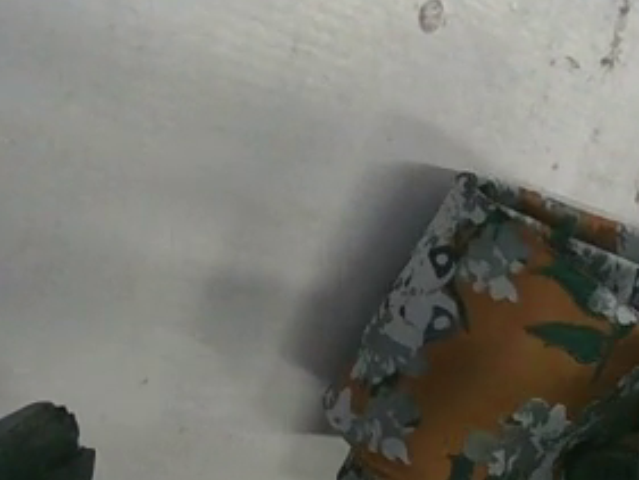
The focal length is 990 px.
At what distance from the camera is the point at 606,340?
183 millimetres

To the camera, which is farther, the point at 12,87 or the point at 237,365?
the point at 237,365

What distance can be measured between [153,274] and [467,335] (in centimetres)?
6.0

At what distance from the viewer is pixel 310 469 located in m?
0.23

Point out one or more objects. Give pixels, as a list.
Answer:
- tie [501, 358]

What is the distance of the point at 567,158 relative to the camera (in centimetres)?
24.5

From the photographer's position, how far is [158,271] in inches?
7.35

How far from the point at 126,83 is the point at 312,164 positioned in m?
0.04

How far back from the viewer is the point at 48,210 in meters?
0.17

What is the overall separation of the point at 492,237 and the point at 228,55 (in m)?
0.06

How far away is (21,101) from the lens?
163 millimetres

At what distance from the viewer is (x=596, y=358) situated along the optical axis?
18.4 centimetres

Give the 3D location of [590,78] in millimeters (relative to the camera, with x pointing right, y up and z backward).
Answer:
(67, 39, -241)

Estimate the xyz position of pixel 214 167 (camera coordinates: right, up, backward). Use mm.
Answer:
(-19, 13, -187)

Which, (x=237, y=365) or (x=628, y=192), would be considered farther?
(x=628, y=192)

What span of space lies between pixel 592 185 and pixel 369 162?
76mm

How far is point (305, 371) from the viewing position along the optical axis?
216 millimetres

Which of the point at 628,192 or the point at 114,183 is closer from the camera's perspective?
the point at 114,183
